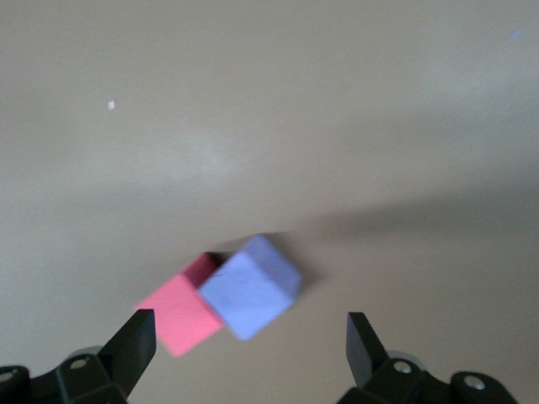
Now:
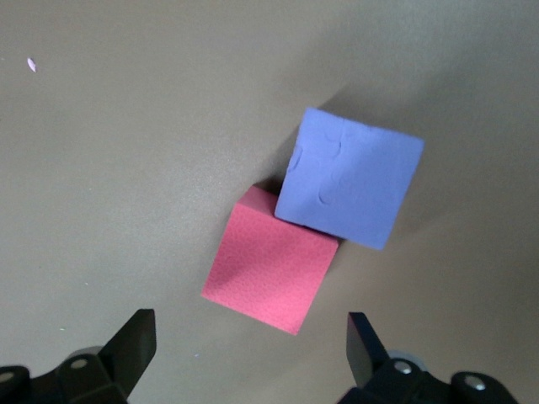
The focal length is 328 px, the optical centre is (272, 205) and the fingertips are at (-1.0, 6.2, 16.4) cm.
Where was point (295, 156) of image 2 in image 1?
[223, 270]
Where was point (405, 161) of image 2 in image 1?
[278, 306]
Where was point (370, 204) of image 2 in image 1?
[250, 316]
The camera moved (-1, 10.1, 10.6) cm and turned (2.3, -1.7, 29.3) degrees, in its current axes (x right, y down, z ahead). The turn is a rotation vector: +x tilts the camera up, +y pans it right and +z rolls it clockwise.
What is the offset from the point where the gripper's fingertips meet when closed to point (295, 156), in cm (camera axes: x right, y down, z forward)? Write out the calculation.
Same point in image 1: (223, 270)
Lens distortion: small
Corrected for the turn = (223, 270) rotated by (-2.3, 1.7, -29.3) degrees = (274, 296)
Shift in y = 296 - 156 = 140 px
Pixels from centre = 296 - 205 = 91 px
Depth = (focal length × move down - pixels from centre × move ahead) / shift = (328 × 10.1 - 91 × 10.6) / 140 = (3312.8 - 964.6) / 140 = 2348.2 / 140 = 16.8 cm
Right of the camera = (x - centre x) × depth / focal length = (295 - 272) × 16.8 / 328 = 1.2 cm
Down from the camera = (y - centre y) × depth / focal length = (156 - 205) × 16.8 / 328 = -2.5 cm
From the fingertips = (right, down, depth) - fingertips = (1.2, -2.5, 16.8) - (-1.0, 6.2, 16.4) = (2.2, -8.7, 0.4) cm
Would the fingertips close on that exact spot? no
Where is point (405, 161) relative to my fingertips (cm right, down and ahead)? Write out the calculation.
Same point in image 1: (278, 306)
Lens distortion: small
Corrected for the turn = (278, 306) rotated by (-2.3, 1.7, -29.3) degrees = (340, 302)
Shift in y = 302 - 161 = 141 px
Pixels from centre = 302 - 205 = 97 px
Depth = (focal length × move down - pixels from centre × move ahead) / shift = (328 × 10.1 - 97 × 10.6) / 141 = (3312.8 - 1028.2) / 141 = 2284.6 / 141 = 16.2 cm
Right of the camera = (x - centre x) × depth / focal length = (405 - 272) × 16.2 / 328 = 6.6 cm
Down from the camera = (y - centre y) × depth / focal length = (161 - 205) × 16.2 / 328 = -2.2 cm
From the fingertips = (right, down, depth) - fingertips = (6.6, -2.2, 16.2) - (-1.0, 6.2, 16.4) = (7.6, -8.4, -0.2) cm
Would the fingertips close on that exact spot? no
